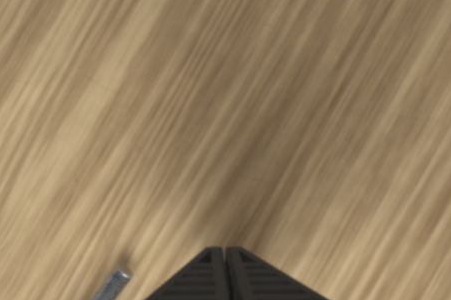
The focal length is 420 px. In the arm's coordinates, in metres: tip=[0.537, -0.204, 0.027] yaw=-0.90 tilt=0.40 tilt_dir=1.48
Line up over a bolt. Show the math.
Bolt: at (108, 292)
Going straight down, the gripper lands at: (227, 266)
Error right in the picture ≈ -0.048 m
Error up in the picture ≈ -0.010 m
Picture right, in the arm's axes = (cos(yaw), sin(yaw)) = (cos(-0.90), sin(-0.90)) = (0.622, -0.783)
Picture up, in the arm's axes = (-sin(yaw), cos(yaw)) = (0.783, 0.622)
Move = error right · picture right + error up · picture up = -0.048 · (0.622, -0.783) + (-0.010) · (0.783, 0.622) = (-0.038, 0.031) m
Target = tip + move = (0.537, -0.204) + (-0.038, 0.031) = (0.499, -0.173) m
Length of the move = √((-0.038)² + 0.031²) = 0.049 m
Already lined up (within 0.02 m)? 0.049 ≥ 0.02, so no
